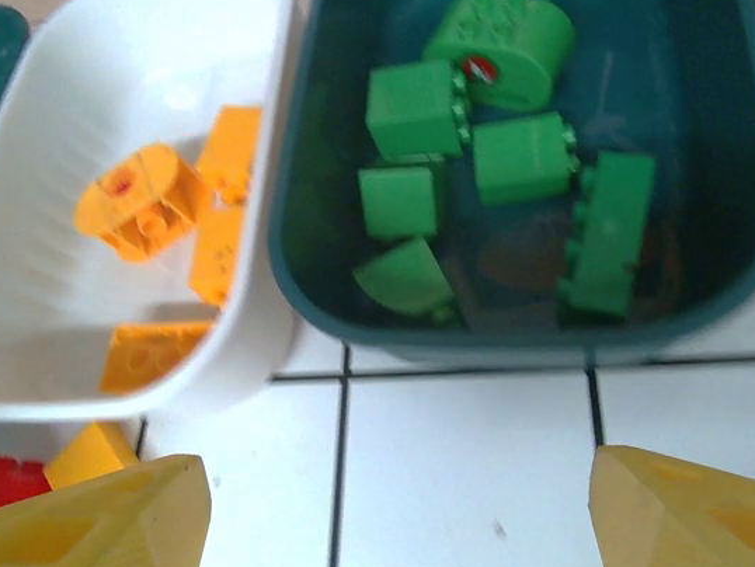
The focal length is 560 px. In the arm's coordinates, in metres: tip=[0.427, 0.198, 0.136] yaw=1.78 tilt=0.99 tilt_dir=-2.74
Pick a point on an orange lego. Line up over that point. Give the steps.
Orange lego: pixel (152, 199)
Going straight down, the gripper lands at: (495, 531)
Error right in the picture ≈ -0.142 m
Error up in the picture ≈ 0.148 m
Picture right, in the arm's axes = (cos(yaw), sin(yaw)) = (cos(1.78), sin(1.78)) = (-0.208, 0.978)
Picture up, in the arm's axes = (-sin(yaw), cos(yaw)) = (-0.978, -0.208)
Move = error right · picture right + error up · picture up = -0.142 · (-0.208, 0.978) + 0.148 · (-0.978, -0.208) = (-0.115, -0.170) m
Goal = tip + move = (0.427, 0.198) + (-0.115, -0.170) = (0.312, 0.028) m
Length of the move = √((-0.115)² + (-0.170)²) = 0.205 m
Lined up already (within 0.02 m)? 0.205 ≥ 0.02, so no
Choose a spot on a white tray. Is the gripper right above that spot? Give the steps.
White tray: pixel (136, 63)
Going straight down, the gripper lands at: (495, 531)
Error right in the picture ≈ -0.186 m
Error up in the picture ≈ 0.266 m
Picture right, in the arm's axes = (cos(yaw), sin(yaw)) = (cos(1.78), sin(1.78)) = (-0.208, 0.978)
Picture up, in the arm's axes = (-sin(yaw), cos(yaw)) = (-0.978, -0.208)
Move = error right · picture right + error up · picture up = -0.186 · (-0.208, 0.978) + 0.266 · (-0.978, -0.208) = (-0.221, -0.237) m
Goal = tip + move = (0.427, 0.198) + (-0.221, -0.237) = (0.206, -0.039) m
Length of the move = √((-0.221)² + (-0.237)²) = 0.324 m
Lined up (within 0.02 m)? 0.324 ≥ 0.02, so no
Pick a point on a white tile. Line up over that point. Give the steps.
White tile: pixel (466, 475)
Going straight down, the gripper lands at: (495, 531)
Error right in the picture ≈ -0.008 m
Error up in the picture ≈ 0.019 m
Picture right, in the arm's axes = (cos(yaw), sin(yaw)) = (cos(1.78), sin(1.78)) = (-0.208, 0.978)
Picture up, in the arm's axes = (-sin(yaw), cos(yaw)) = (-0.978, -0.208)
Move = error right · picture right + error up · picture up = -0.008 · (-0.208, 0.978) + 0.019 · (-0.978, -0.208) = (-0.017, -0.012) m
Goal = tip + move = (0.427, 0.198) + (-0.017, -0.012) = (0.410, 0.186) m
Length of the move = √((-0.017)² + (-0.012)²) = 0.021 m
Lined up already (within 0.02 m)? 0.021 ≥ 0.02, so no
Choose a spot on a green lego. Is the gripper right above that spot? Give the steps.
Green lego: pixel (511, 39)
Going straight down, the gripper lands at: (495, 531)
Error right in the picture ≈ 0.034 m
Error up in the picture ≈ 0.188 m
Picture right, in the arm's axes = (cos(yaw), sin(yaw)) = (cos(1.78), sin(1.78)) = (-0.208, 0.978)
Picture up, in the arm's axes = (-sin(yaw), cos(yaw)) = (-0.978, -0.208)
Move = error right · picture right + error up · picture up = 0.034 · (-0.208, 0.978) + 0.188 · (-0.978, -0.208) = (-0.191, -0.006) m
Goal = tip + move = (0.427, 0.198) + (-0.191, -0.006) = (0.236, 0.192) m
Length of the move = √((-0.191)² + (-0.006)²) = 0.191 m
Lined up (within 0.02 m)? 0.191 ≥ 0.02, so no
